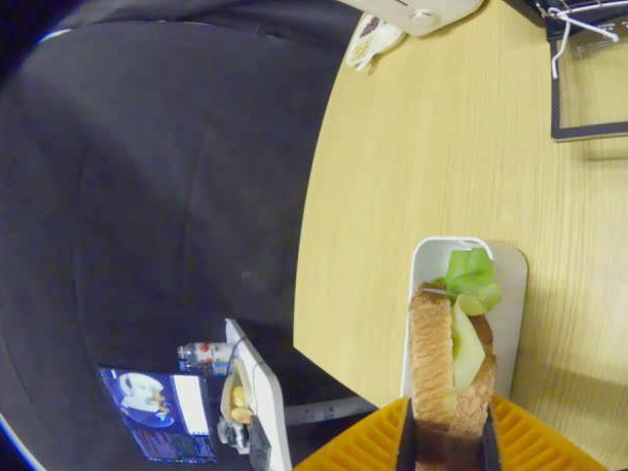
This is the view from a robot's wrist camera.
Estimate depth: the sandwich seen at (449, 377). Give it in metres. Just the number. 0.102
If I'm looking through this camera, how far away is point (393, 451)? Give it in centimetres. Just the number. 8.4
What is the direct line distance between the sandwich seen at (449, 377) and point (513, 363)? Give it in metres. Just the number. 0.105
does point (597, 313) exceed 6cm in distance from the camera Yes.
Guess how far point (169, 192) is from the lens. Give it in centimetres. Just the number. 88.9
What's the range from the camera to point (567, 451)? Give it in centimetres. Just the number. 5.8
